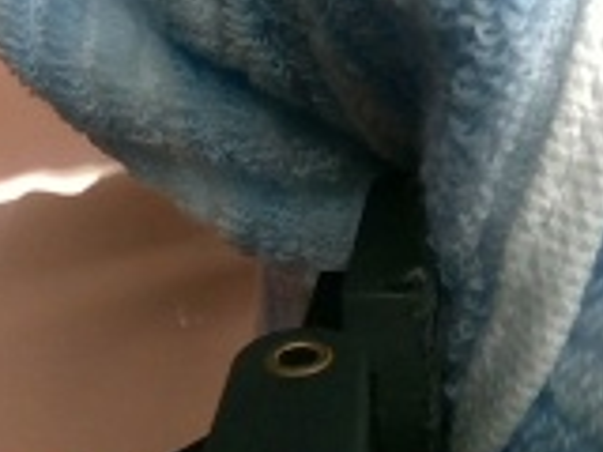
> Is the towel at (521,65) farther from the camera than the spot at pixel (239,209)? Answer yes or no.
No
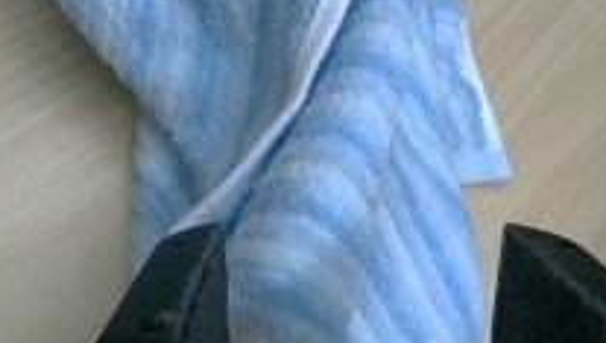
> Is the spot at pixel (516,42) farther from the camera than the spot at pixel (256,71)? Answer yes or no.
Yes
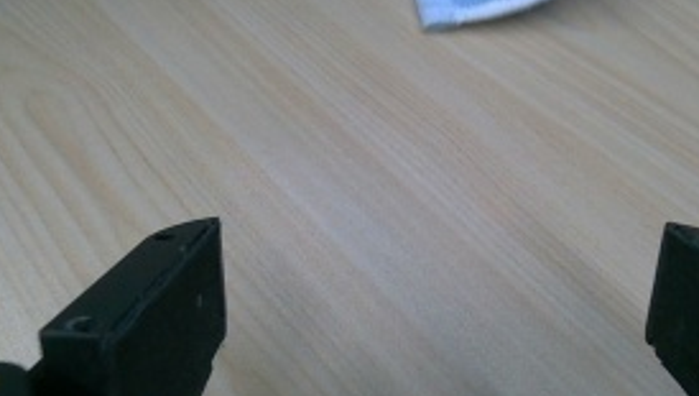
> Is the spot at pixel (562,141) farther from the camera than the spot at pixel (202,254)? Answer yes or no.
Yes
